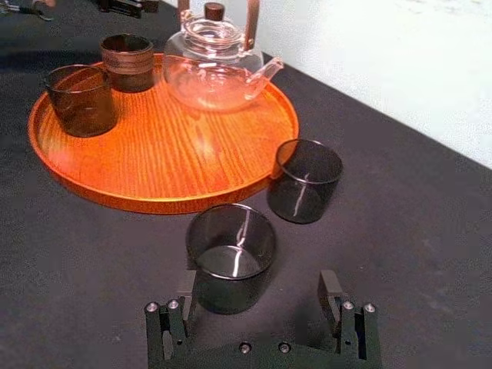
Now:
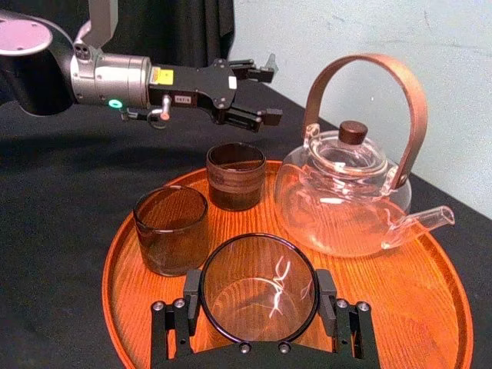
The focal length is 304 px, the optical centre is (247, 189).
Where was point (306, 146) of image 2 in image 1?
[183, 30]
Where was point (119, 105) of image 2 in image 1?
out of view
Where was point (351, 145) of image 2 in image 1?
[215, 22]
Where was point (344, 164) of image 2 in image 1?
[212, 35]
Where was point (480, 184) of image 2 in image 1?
[316, 59]
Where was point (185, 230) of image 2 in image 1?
[95, 91]
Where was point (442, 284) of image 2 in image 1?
[286, 118]
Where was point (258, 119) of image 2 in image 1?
[139, 5]
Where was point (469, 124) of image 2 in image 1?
[305, 11]
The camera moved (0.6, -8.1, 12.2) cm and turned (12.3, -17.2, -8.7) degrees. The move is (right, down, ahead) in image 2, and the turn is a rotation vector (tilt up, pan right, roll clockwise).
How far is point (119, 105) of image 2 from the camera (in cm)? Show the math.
In image 1: out of view, so can't triangulate
Depth by eye ≈ 33.9 cm
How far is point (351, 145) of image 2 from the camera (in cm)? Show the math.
In image 1: (215, 22)
Lens distortion: small
With the camera's turn undone = (215, 22) rotated by (-12.3, 17.2, 8.7) degrees = (325, 100)
Parallax in y = 100 - 145 = -45 px
Pixels from centre = 100 - 189 = -89 px
Depth = (focal length · move down - pixels from centre · move ahead) / parallax = (304 · (-8.1) - (-89) · 12.2) / (-45) = (-2462.4 - (-1085.8)) / (-45) = -1376.6 / (-45) = 30.6 cm
